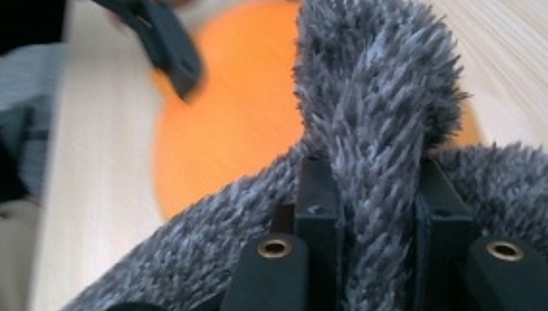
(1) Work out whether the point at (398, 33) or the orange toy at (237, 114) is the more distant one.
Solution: the orange toy at (237, 114)
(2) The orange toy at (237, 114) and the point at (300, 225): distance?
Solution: approximately 0.070 m
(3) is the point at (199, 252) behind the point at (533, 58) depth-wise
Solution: no
